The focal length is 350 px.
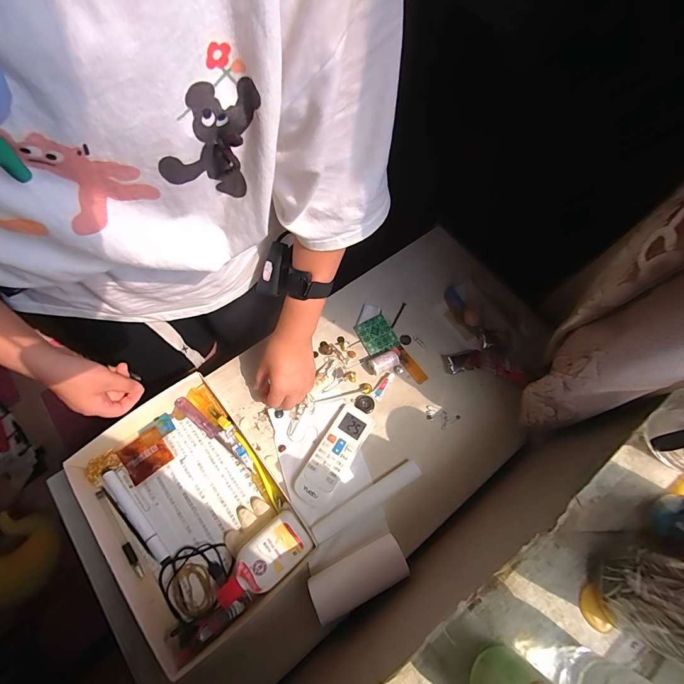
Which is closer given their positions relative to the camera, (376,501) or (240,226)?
(240,226)

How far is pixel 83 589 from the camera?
67.6 cm

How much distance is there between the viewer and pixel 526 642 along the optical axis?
0.304 metres

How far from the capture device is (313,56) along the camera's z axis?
208mm

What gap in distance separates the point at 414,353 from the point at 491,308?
17.4 cm

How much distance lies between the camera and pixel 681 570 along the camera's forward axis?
0.268 metres

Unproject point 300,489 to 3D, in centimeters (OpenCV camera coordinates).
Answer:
(-6.0, 21.1, 50.5)

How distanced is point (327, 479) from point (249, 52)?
478 millimetres

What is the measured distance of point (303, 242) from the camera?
0.394 metres

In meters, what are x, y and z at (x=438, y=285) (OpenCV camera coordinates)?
(0.181, -0.107, 0.666)

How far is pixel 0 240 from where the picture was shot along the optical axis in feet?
0.805

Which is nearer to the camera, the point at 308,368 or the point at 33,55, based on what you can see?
the point at 33,55

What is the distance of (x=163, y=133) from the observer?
206 millimetres

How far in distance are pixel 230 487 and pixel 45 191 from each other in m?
0.427

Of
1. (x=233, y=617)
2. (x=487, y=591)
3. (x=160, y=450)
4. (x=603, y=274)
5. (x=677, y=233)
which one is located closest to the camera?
(x=677, y=233)

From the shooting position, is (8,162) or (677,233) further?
(677,233)

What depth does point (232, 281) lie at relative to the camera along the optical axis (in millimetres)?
465

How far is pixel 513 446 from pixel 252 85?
22.13 inches

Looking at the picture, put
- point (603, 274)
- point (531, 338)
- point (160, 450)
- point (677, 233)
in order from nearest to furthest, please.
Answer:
point (677, 233) → point (603, 274) → point (160, 450) → point (531, 338)

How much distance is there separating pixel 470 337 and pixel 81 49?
0.587m

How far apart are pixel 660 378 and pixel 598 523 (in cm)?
14.9

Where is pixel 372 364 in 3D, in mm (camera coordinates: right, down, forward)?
(50, 37, 576)

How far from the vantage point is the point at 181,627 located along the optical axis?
0.439 m
